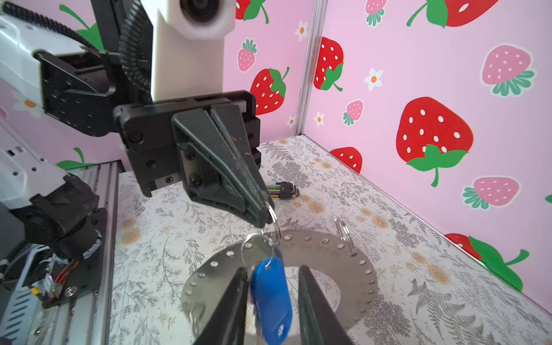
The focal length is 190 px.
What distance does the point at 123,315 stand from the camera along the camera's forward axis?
1.034 ft

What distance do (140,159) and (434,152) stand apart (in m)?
0.646

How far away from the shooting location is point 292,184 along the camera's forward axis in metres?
0.581

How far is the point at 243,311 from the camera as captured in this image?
3.21 inches

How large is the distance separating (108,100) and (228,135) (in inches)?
5.46

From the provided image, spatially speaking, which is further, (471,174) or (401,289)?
(471,174)

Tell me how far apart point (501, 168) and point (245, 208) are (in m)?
0.593

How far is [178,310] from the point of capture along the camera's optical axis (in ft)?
1.078

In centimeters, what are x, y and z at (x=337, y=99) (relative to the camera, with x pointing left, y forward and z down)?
(-24.9, 74.4, -24.6)

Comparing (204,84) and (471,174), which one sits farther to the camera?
(471,174)

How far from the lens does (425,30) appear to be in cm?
48.1

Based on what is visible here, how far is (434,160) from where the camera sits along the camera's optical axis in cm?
51.8

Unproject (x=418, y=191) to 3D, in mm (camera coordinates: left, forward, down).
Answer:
(-425, 565, 66)

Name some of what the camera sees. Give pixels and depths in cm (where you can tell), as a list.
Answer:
- blue-headed key (272, 292): 9.4 cm
- keyring (346, 232)

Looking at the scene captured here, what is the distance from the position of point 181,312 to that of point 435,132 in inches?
26.83

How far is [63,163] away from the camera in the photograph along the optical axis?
1.865ft

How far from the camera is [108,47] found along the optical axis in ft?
0.575

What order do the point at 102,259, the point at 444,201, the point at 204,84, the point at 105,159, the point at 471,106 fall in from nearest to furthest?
the point at 204,84
the point at 102,259
the point at 471,106
the point at 444,201
the point at 105,159
